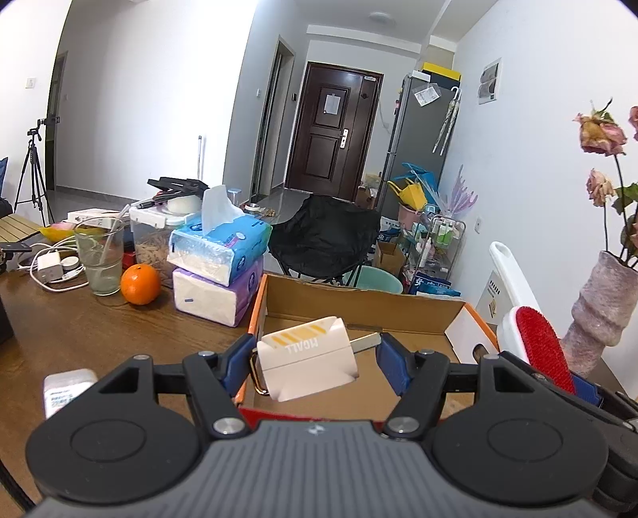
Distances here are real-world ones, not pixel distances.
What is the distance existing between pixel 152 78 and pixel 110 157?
101.5 centimetres

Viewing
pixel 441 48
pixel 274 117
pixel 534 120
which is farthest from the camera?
pixel 274 117

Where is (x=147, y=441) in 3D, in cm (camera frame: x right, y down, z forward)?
(-3.6, 3.7, 4.8)

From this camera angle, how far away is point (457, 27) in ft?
6.932

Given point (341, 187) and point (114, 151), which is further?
point (341, 187)

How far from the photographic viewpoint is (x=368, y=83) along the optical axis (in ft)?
12.608

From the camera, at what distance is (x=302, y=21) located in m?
3.083

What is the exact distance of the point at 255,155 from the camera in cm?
323.8

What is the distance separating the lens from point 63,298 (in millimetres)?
346

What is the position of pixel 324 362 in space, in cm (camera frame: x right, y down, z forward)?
(0.3, 4.3, 12.9)

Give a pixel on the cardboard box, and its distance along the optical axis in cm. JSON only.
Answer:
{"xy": [359, 305], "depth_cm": 43.6}

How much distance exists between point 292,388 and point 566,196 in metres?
1.245

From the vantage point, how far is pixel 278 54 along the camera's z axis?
293.0cm

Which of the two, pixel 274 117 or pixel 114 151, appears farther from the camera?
pixel 274 117

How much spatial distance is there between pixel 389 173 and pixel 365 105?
1.984 meters

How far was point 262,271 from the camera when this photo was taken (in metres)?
0.542

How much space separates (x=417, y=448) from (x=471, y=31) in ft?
11.243

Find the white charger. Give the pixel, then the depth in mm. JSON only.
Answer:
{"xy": [307, 359], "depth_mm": 129}

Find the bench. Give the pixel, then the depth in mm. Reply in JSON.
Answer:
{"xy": [100, 331], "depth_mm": 319}

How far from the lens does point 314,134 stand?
14.092ft
